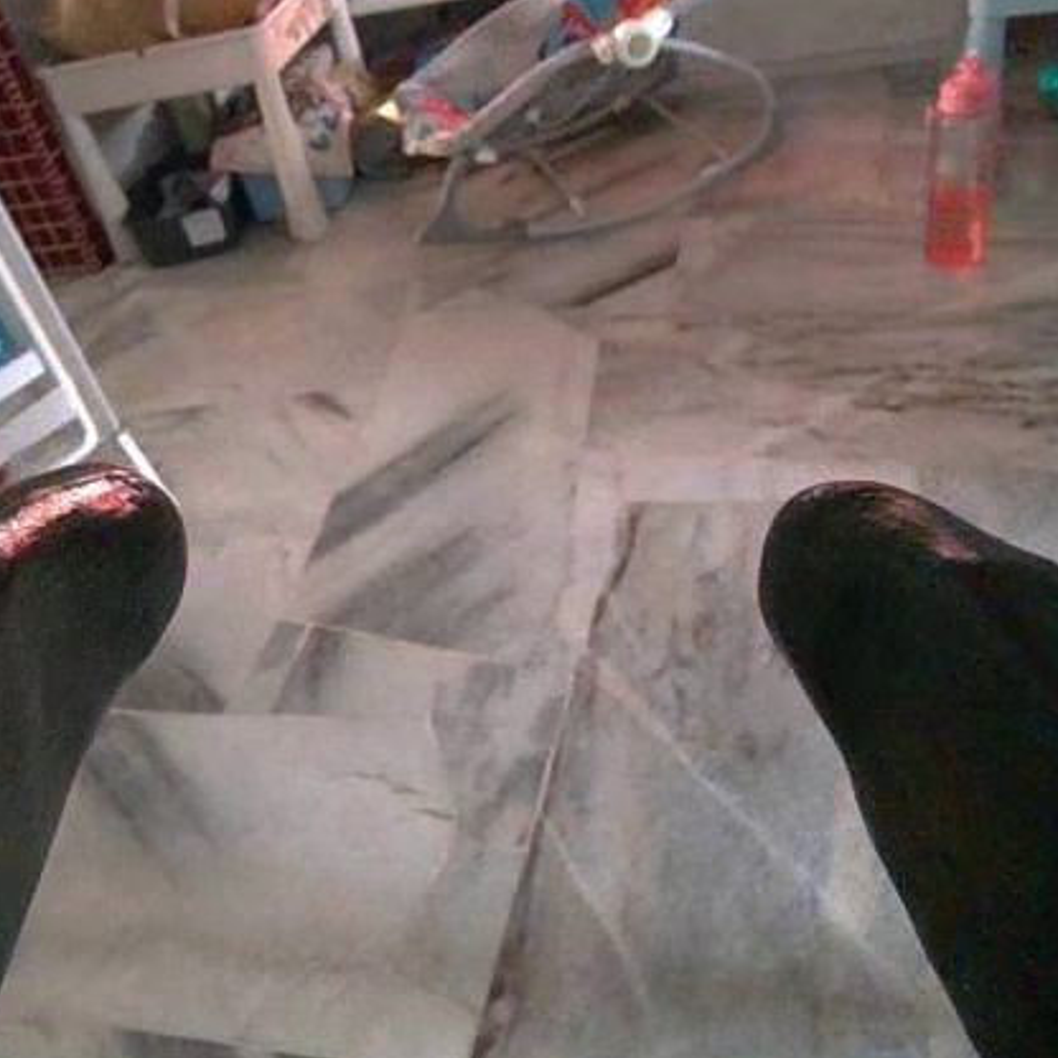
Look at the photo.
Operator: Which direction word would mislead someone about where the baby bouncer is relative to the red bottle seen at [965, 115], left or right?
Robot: right
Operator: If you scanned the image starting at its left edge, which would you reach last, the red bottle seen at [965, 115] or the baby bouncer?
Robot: the red bottle
